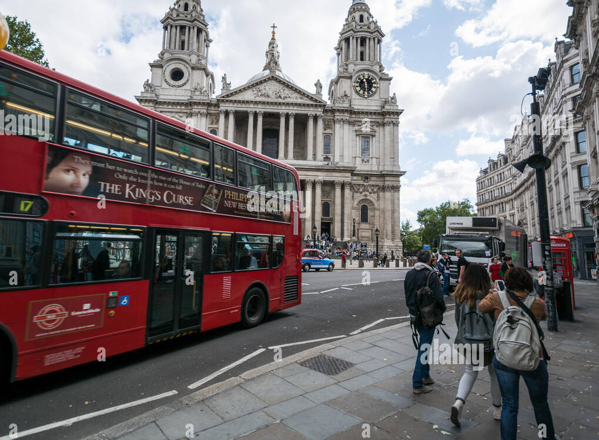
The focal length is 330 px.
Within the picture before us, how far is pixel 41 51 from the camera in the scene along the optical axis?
2019 centimetres

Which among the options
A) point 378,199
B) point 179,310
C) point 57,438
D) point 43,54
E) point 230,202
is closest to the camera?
point 57,438

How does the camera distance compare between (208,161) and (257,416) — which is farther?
(208,161)

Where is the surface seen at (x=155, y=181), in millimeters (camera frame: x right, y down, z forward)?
(-2570, -675, 5641)

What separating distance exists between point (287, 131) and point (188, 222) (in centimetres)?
5118

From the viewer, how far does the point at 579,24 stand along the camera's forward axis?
2497 centimetres

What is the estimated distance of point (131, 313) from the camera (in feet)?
16.7

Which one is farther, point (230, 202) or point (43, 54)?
point (43, 54)

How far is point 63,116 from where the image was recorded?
449cm

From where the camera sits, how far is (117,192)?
503 cm

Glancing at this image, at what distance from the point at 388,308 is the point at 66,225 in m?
9.33

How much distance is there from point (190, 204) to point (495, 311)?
519 cm

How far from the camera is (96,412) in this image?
361 cm

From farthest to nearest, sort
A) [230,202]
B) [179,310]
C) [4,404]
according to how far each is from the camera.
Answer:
1. [230,202]
2. [179,310]
3. [4,404]

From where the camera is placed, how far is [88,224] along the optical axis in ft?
15.1

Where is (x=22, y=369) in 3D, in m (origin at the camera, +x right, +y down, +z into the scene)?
(-3.46, 1.87, 3.79)

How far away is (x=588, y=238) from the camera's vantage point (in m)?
30.3

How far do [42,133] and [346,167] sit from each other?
4809 cm

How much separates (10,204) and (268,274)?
565 centimetres

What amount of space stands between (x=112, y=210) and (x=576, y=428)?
635cm

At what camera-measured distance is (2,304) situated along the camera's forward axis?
12.0 feet

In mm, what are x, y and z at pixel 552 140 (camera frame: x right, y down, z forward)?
(28062, -8803, 38671)
